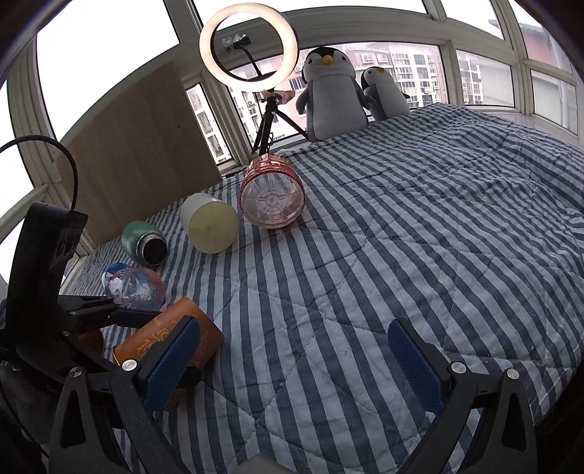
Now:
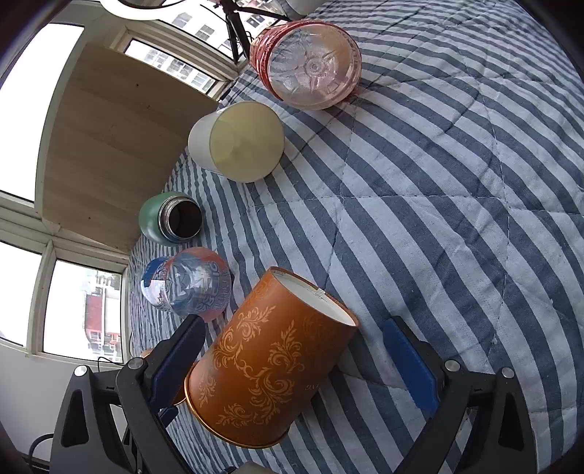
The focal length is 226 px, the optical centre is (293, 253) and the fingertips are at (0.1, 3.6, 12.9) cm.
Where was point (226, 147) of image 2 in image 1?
[204, 221]
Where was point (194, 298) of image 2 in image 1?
[133, 303]
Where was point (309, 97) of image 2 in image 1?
[260, 217]
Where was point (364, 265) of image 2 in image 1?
[231, 321]
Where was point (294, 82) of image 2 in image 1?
[254, 205]
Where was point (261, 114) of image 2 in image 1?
[231, 215]
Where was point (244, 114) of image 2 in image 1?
[223, 209]
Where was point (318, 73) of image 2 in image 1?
[272, 205]
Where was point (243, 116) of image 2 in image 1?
[222, 210]
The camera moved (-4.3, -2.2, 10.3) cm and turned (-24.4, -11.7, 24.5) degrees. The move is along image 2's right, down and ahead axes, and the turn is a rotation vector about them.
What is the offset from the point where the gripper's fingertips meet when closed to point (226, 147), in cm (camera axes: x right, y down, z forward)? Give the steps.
Match in image 1: (204, 221)
Lens distortion: too large to triangulate
Depth ~ 16.7 cm
Right of the camera ~ -5.5 cm
Down from the camera ~ -8.8 cm
Offset = (right, down, depth) - fingertips = (-5.5, -8.8, 16.7) - (0.1, 3.6, 12.9) = (-5.6, -12.4, 3.8) cm
Between the fingers? no
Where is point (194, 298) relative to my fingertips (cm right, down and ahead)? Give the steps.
Match in image 1: (133, 303)
Lens distortion: too large to triangulate
Depth ~ 17.7 cm
Right of the camera ~ -8.4 cm
Down from the camera ~ 3.9 cm
Offset = (right, down, depth) - fingertips = (-8.4, 3.9, 17.7) - (0.1, 3.6, 12.9) = (-8.5, 0.3, 4.8) cm
Between the fingers? no
